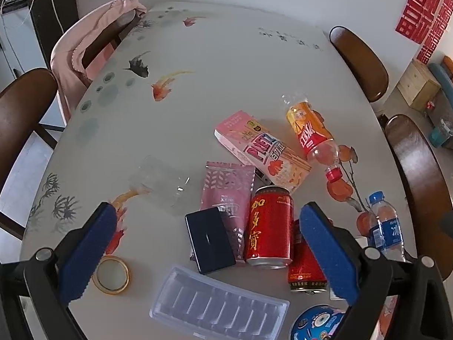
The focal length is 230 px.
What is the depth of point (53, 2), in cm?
70.7
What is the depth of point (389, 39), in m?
0.868
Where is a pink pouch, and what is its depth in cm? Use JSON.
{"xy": [228, 192], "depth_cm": 35.1}
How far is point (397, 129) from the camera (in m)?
0.476
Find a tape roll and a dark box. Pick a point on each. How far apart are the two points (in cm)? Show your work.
Tape roll: pixel (111, 274), depth ≈ 27.0 cm
Dark box: pixel (209, 240), depth ≈ 29.2 cm
Difference across the image ≈ 15.2 cm
Depth difference = 29.2 − 27.0 = 2.2 cm
Total distance = √(difference across the image² + depth difference²) = √(15.2² + 2.2²) = 15.4 cm
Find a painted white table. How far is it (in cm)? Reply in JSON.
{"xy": [208, 69], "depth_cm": 56.4}
